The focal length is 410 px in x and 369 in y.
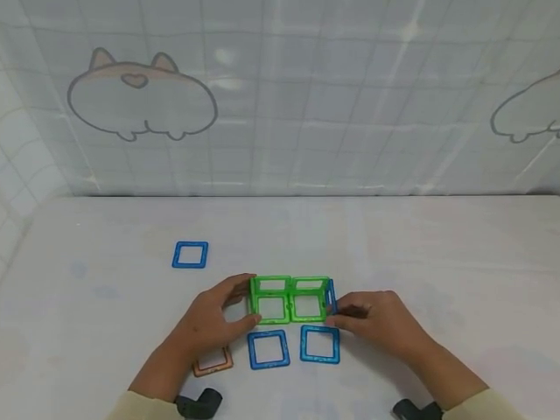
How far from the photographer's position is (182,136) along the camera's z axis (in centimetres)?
62.6

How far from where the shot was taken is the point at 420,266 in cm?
67.3

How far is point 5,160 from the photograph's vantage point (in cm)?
60.4

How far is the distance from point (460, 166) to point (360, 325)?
1.196ft

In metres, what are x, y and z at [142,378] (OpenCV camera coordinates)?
(-0.168, 0.227, 0.494)

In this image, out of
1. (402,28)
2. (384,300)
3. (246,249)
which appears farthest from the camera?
(246,249)

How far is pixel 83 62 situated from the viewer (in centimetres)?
49.7

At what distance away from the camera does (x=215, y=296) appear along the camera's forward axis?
563 mm

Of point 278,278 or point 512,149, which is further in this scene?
point 512,149

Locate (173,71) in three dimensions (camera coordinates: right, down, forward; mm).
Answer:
(-138, -198, 512)

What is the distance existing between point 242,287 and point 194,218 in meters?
0.199

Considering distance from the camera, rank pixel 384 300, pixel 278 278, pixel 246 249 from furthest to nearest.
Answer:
pixel 246 249, pixel 278 278, pixel 384 300

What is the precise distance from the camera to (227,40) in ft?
1.577

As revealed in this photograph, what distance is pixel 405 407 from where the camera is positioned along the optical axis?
524 millimetres

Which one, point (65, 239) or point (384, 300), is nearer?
point (384, 300)

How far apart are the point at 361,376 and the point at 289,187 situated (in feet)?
1.183

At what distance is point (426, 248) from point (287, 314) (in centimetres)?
26.5

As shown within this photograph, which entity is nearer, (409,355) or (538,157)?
(409,355)

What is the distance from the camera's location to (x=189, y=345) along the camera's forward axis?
1.710 ft

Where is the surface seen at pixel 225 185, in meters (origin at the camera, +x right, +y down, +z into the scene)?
(-0.100, -0.050, 0.738)

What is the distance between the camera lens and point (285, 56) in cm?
50.5

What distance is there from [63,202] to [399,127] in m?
0.620

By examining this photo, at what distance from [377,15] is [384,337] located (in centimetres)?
42.6
